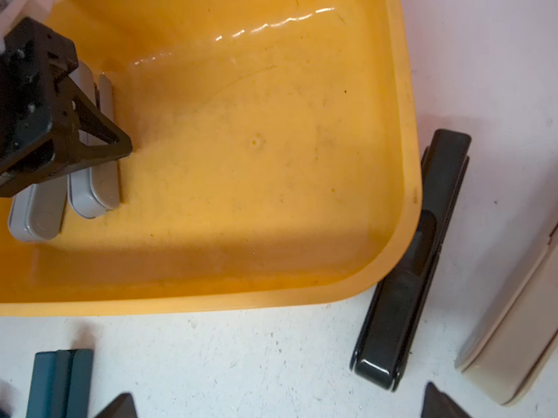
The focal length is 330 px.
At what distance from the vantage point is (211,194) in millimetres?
273

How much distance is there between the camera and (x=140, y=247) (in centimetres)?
27.9

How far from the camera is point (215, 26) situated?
0.309 m

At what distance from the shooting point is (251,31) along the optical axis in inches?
12.19

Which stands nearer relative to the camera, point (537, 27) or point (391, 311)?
point (391, 311)

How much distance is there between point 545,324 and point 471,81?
15.8 cm

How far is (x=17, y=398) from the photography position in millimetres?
275

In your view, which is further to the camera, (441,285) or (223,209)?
(223,209)

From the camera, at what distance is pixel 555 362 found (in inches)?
6.86

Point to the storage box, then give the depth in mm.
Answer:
(405, 133), 162 mm

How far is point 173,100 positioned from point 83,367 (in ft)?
0.735

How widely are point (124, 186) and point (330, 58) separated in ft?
0.678

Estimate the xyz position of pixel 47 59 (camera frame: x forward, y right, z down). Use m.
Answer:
(0.210, -0.140, -0.084)

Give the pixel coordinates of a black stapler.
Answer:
(411, 260)

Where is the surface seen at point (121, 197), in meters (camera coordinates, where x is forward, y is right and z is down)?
(0.302, -0.141, -0.009)

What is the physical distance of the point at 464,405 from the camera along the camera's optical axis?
7.13 inches

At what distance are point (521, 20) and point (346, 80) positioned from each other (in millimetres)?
128

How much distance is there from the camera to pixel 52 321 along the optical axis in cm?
28.7

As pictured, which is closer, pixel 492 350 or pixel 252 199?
pixel 492 350
